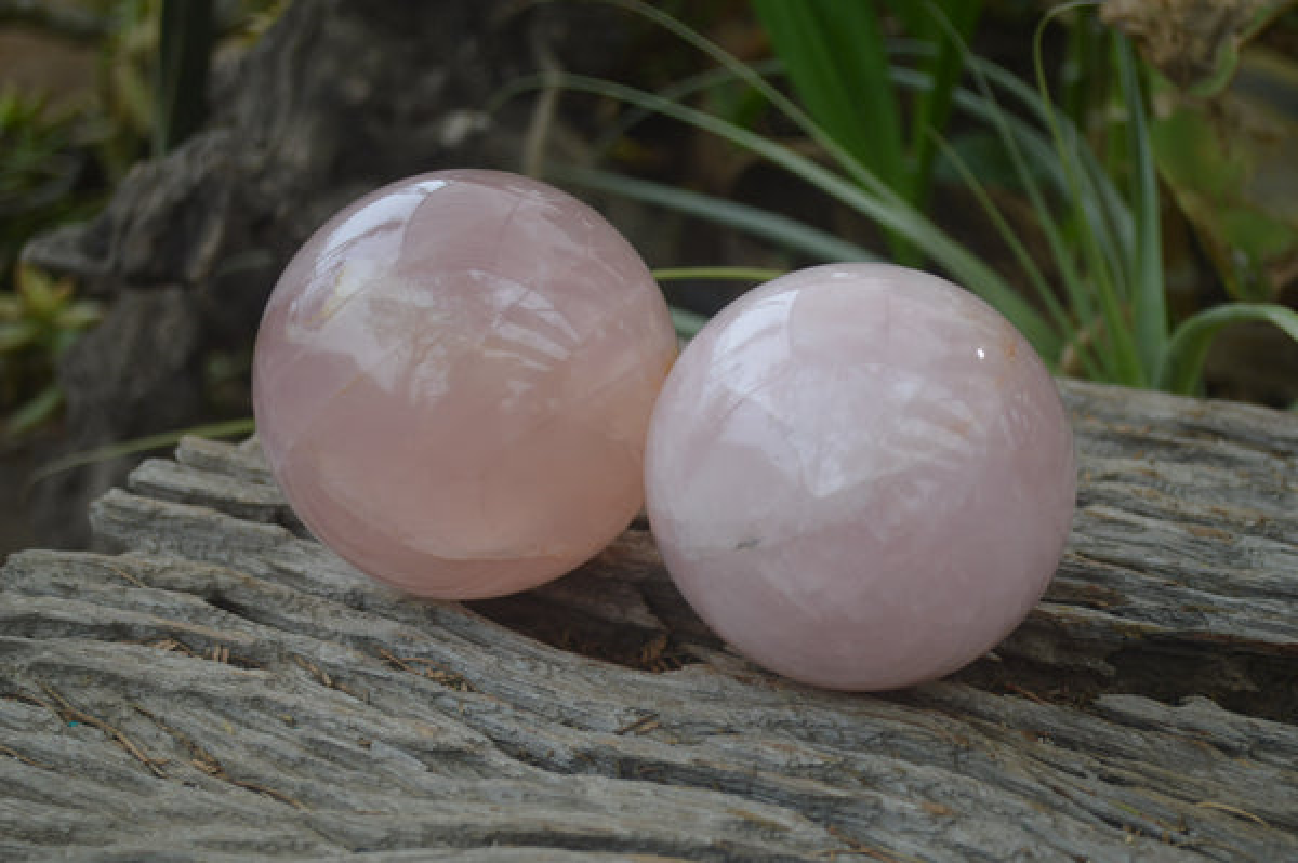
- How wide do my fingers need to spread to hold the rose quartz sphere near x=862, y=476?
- 10.3 centimeters
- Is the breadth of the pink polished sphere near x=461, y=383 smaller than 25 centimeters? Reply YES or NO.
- YES
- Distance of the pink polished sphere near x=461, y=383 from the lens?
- 43.4 centimeters
